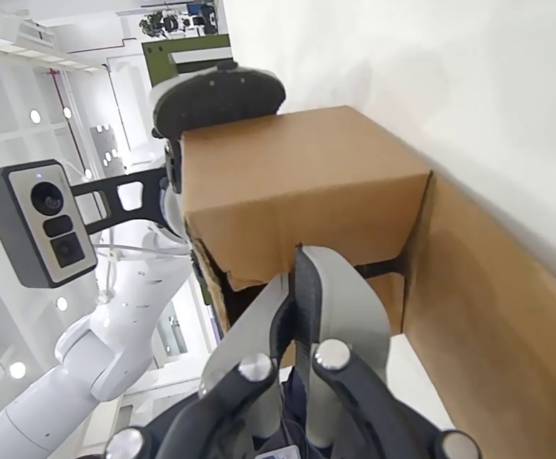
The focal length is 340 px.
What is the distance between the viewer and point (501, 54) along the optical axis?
0.247 ft

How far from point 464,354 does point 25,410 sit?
0.567 m

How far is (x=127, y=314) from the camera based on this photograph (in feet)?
1.356

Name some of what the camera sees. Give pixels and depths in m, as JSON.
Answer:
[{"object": "carton", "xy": [289, 180], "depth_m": 0.109}]

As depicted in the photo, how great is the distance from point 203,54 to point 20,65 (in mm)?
6943

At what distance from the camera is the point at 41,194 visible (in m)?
0.195

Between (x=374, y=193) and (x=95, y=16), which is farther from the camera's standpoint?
(x=95, y=16)

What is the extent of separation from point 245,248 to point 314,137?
5.3 cm

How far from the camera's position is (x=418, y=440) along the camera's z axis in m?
0.060

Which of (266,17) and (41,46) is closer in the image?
(266,17)

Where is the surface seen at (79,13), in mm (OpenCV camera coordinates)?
(-2792, -3020, 5147)

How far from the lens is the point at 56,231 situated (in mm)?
197

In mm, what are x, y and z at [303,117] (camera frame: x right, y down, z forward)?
(10, -48, 154)

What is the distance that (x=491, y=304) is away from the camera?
0.271ft

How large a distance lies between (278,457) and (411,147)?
82.3 centimetres

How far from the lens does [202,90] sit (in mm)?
145

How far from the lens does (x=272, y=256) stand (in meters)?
0.112

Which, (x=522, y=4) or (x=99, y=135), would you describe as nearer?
(x=522, y=4)
